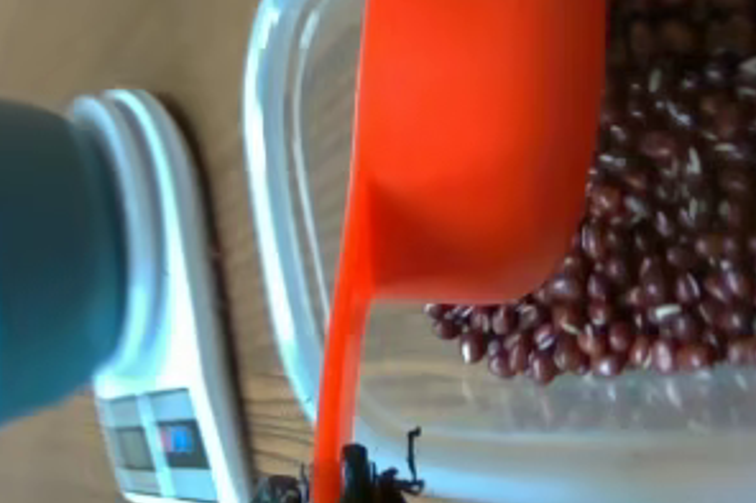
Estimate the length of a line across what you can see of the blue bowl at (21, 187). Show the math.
Actual size ≈ 13.8 cm
Edges: (12, 103), (45, 405)
Apparent size = √((45 − 12)² + (405 − 103)²) = 304 px
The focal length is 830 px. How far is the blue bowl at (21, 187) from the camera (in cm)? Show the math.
Depth = focal length × actual size / apparent size = 830 × 13.8 / 304 = 37.7 cm
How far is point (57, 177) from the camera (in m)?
0.364
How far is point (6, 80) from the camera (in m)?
0.760
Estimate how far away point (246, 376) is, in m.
0.379
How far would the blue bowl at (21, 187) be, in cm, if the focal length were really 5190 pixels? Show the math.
Depth = focal length × actual size / apparent size = 5190 × 13.8 / 304 = 235.6 cm
